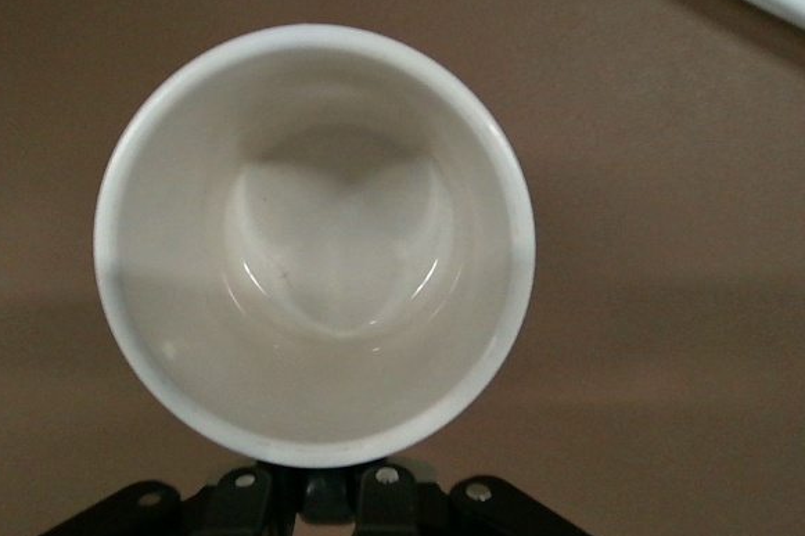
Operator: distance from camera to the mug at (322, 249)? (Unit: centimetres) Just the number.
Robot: 18.2
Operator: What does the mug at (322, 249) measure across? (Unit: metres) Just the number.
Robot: 0.101
